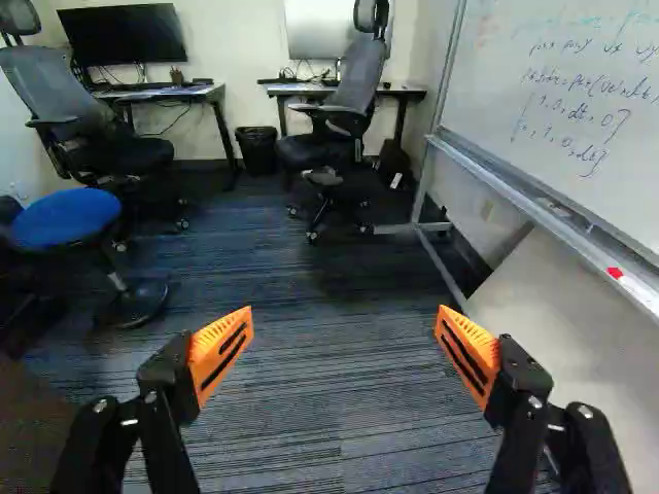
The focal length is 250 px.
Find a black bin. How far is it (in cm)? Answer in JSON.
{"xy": [257, 141], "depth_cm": 224.5}
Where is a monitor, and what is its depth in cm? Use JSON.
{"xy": [117, 35], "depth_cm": 175.8}
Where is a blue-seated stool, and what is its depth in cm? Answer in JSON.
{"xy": [69, 220], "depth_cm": 83.7}
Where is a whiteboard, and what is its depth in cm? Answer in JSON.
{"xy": [554, 82], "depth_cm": 62.1}
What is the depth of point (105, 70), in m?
1.98
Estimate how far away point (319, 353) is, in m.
1.06
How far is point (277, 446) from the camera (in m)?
0.81
